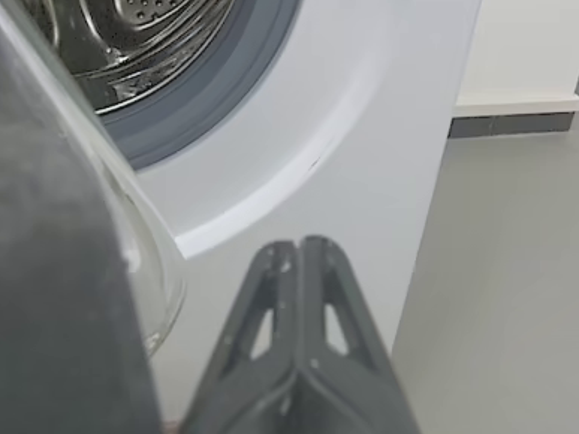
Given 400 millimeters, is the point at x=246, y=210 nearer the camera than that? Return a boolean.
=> False
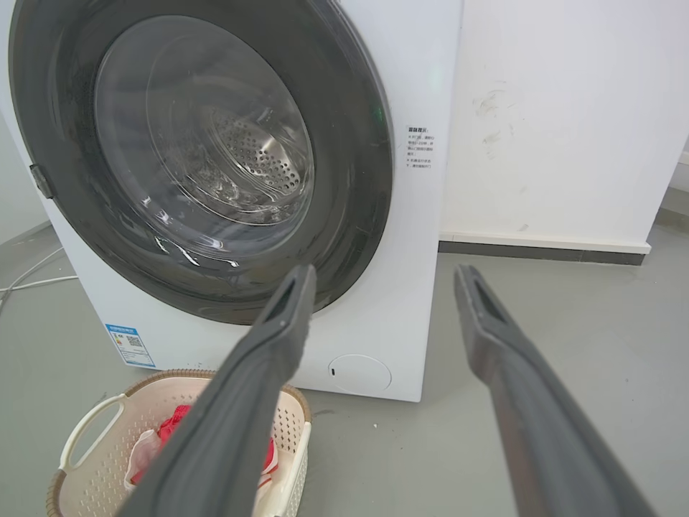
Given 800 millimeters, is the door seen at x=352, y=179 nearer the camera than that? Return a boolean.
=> True
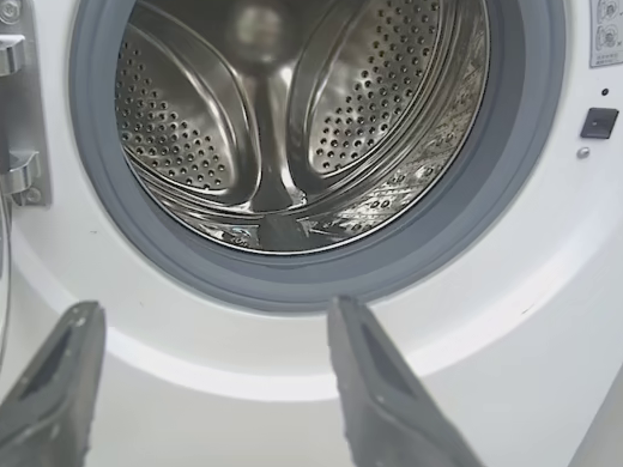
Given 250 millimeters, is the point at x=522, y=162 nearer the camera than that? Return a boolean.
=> False
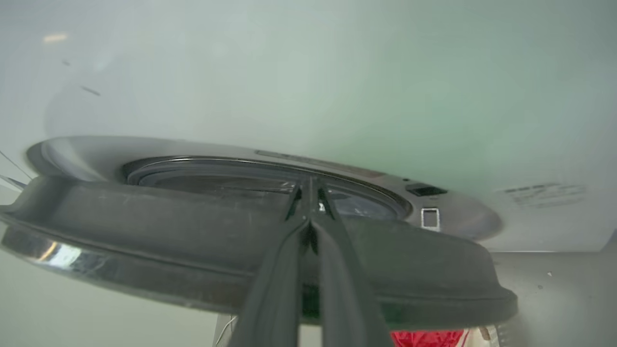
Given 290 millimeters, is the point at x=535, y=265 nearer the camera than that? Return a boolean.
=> False
